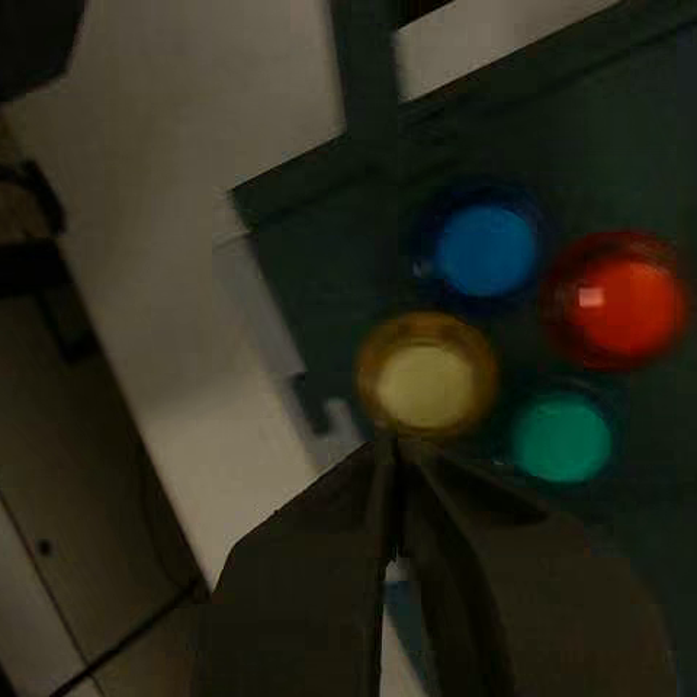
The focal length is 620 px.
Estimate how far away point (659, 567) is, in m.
0.155
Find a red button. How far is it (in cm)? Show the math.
Position in the image: (628, 308)
Endpoints: (544, 322), (681, 280)
Size in the image = sqrt((681 - 544)^2 + (322 - 280)^2) = 143 px
Actual size ≈ 3.0 cm
Distance from the camera = focal length * actual size / size in the image = 620 * 3.0 / 143 = 13.0 cm
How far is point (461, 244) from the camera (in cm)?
13.5
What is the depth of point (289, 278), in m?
0.149
